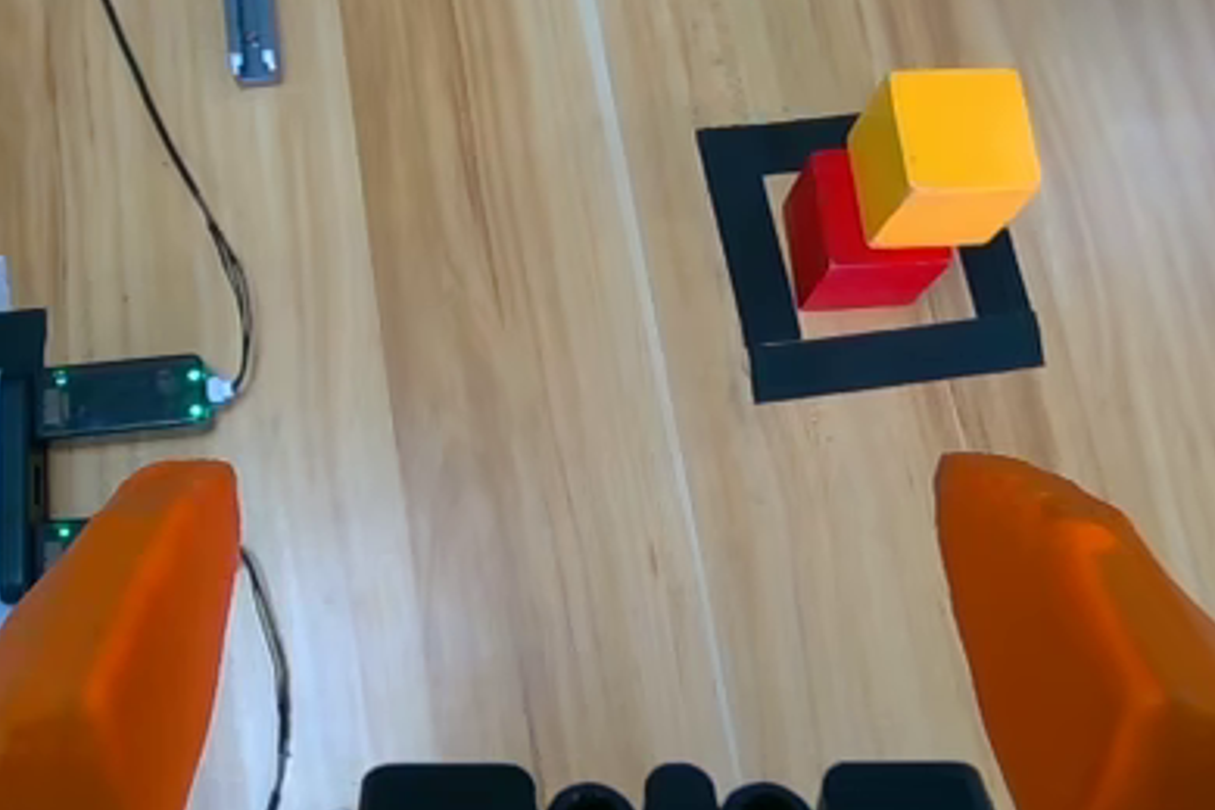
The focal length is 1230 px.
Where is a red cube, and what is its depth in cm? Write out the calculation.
Location: (836, 272)
Edges: (789, 196), (903, 303)
Apparent span = sqrt((903 - 789)^2 + (303 - 196)^2) = 156 px
Real span: about 5.2 cm
Depth = focal length * real span / apparent span = 1230 * 5.2 / 156 = 41.0 cm
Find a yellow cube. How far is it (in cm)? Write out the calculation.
Location: (948, 157)
Edges: (852, 162), (1035, 155)
Apparent span = sqrt((1035 - 852)^2 + (162 - 155)^2) = 183 px
Real span: about 5.3 cm
Depth = focal length * real span / apparent span = 1230 * 5.3 / 183 = 35.6 cm
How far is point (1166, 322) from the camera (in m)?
0.422
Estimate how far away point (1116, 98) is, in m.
0.444
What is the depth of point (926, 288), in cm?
42.0
